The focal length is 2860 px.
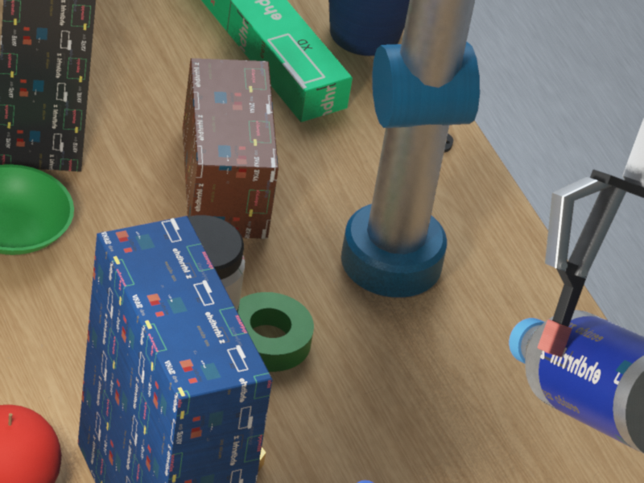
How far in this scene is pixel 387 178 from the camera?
2175mm

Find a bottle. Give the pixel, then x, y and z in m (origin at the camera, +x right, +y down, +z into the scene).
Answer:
(588, 374), at (0.160, 0.080, 1.718)

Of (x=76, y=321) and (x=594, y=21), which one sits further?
(x=594, y=21)

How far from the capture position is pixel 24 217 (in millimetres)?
2243

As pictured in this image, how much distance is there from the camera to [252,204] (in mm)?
2235

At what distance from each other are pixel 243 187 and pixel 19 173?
180mm

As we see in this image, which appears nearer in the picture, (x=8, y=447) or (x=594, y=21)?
(x=8, y=447)

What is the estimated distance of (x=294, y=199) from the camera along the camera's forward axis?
230.1 centimetres

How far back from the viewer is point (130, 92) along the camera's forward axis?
7.778ft

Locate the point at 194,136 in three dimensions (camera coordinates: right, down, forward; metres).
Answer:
(-0.100, -0.082, 2.235)

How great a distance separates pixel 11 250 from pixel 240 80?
239 mm

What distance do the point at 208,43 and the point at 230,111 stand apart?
19.0 cm

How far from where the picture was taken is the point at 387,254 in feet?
7.27

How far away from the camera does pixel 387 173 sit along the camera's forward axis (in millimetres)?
2172

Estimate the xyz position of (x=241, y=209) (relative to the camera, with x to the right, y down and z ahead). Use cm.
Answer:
(-6.3, -2.5, 223.9)

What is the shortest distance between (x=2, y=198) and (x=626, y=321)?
116.0 cm

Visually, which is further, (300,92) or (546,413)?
(300,92)

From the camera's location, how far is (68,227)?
221.0 cm
